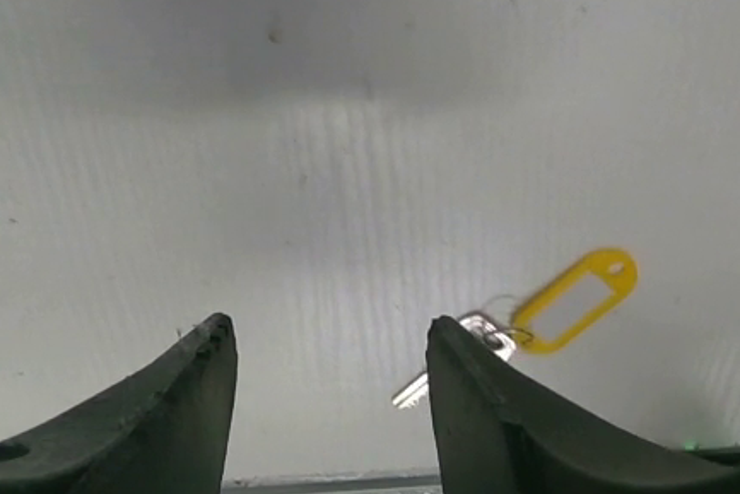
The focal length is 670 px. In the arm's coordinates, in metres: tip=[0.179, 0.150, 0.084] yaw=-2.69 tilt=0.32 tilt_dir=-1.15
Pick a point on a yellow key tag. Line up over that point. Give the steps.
Yellow key tag: pixel (600, 281)
Spot straight below the gripper: (332, 192)
Error right in the image ≈ 0.090 m
Error up in the image ≈ -0.034 m
Image right, in the arm's axes = (cos(yaw), sin(yaw)) = (cos(-2.69), sin(-2.69)) = (-0.900, -0.436)
Image up, in the arm's axes = (-sin(yaw), cos(yaw)) = (0.436, -0.900)
Move = error right × image right + error up × image up = 0.090 × (-0.900, -0.436) + (-0.034) × (0.436, -0.900) = (-0.096, -0.009) m
Goal = tip + move = (0.179, 0.150) + (-0.096, -0.009) = (0.083, 0.141) m
Length of the move = √((-0.096)² + (-0.009)²) = 0.096 m
Lined up before moving (within 0.02 m)? 0.096 ≥ 0.02, so no
